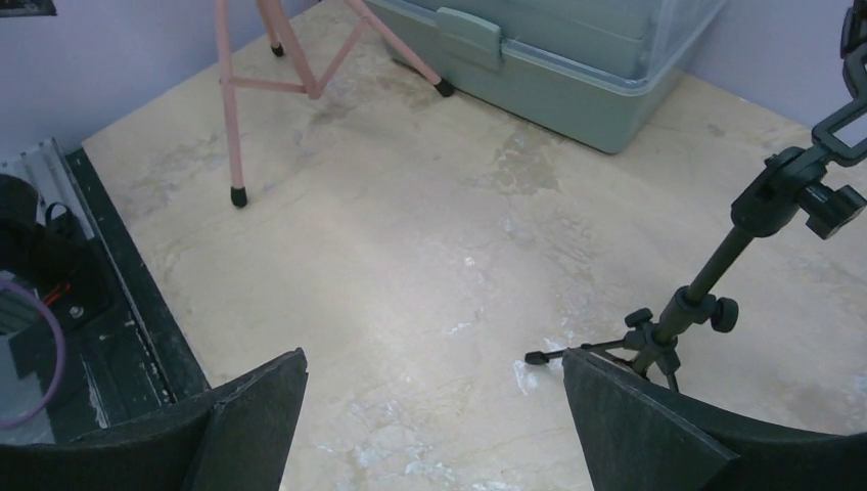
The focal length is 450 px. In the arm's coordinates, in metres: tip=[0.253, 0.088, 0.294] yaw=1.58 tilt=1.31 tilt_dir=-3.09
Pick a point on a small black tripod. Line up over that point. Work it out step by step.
Small black tripod: at (786, 188)
Going straight down, the gripper lands at: (486, 470)
Error right in the picture ~ 0.138 m
Error up in the picture ~ 0.063 m
Picture right, in the arm's axes = (cos(yaw), sin(yaw)) = (cos(1.58), sin(1.58)) = (-0.009, 1.000)
Picture up, in the arm's axes = (-sin(yaw), cos(yaw)) = (-1.000, -0.009)
Move = error right * picture right + error up * picture up = 0.138 * (-0.009, 1.000) + 0.063 * (-1.000, -0.009) = (-0.064, 0.137) m
Goal = tip + move = (0.253, 0.088) + (-0.064, 0.137) = (0.189, 0.225) m
Length of the move = sqrt((-0.064)**2 + 0.137**2) = 0.151 m
Lined up already (within 0.02 m)? 0.151 >= 0.02, so no
